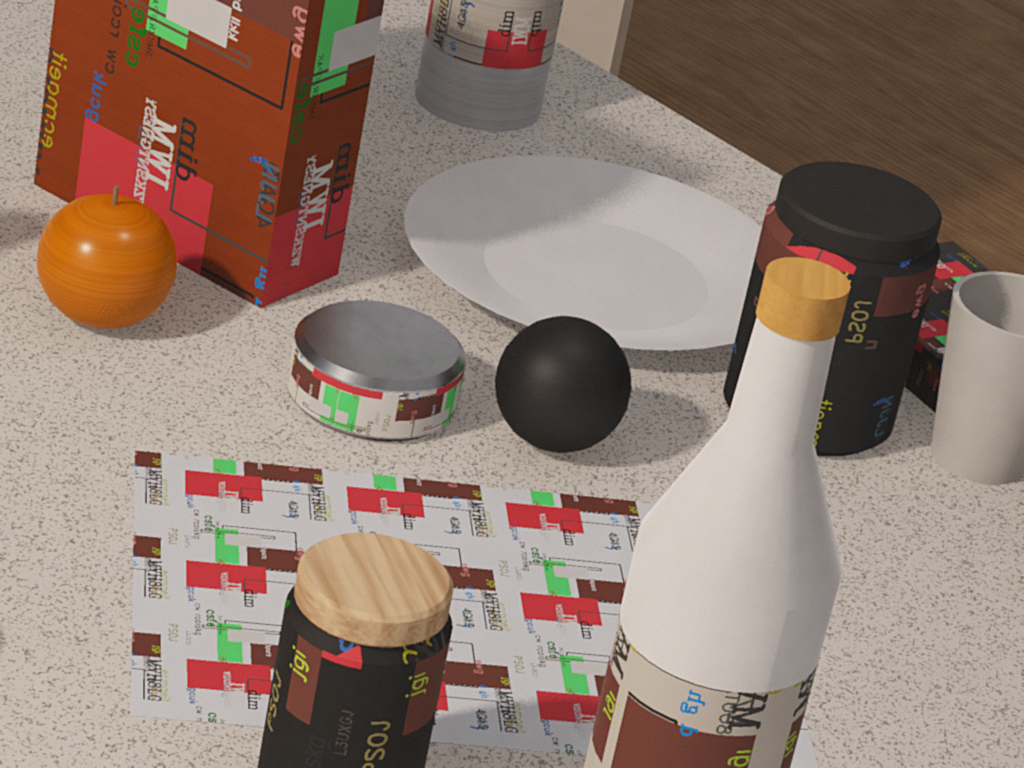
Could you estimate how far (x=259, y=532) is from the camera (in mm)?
1510

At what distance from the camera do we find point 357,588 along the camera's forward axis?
1287 mm

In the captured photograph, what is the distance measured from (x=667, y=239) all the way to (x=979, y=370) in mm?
256

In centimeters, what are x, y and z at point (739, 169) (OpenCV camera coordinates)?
(13.3, -12.6, 193.7)

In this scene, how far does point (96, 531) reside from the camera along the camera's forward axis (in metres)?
1.487

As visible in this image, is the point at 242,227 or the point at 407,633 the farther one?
the point at 242,227

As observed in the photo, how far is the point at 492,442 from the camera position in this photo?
1616 millimetres

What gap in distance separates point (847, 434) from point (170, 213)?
1.204 ft

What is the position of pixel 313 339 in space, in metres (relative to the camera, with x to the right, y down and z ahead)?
(-0.096, -0.022, 1.602)

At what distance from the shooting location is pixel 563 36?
2834 mm

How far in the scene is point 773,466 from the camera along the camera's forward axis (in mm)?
1172

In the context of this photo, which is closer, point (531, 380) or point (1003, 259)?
point (531, 380)

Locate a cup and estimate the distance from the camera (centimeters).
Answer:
[983,381], 163.3 centimeters

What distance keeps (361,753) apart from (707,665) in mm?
176

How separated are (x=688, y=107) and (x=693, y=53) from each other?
0.156m

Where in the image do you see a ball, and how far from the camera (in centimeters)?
(563, 384), 157.7 centimeters

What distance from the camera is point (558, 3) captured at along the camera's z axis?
6.251 feet

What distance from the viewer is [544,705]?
1.430 metres

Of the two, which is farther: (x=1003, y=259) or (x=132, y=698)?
(x=1003, y=259)
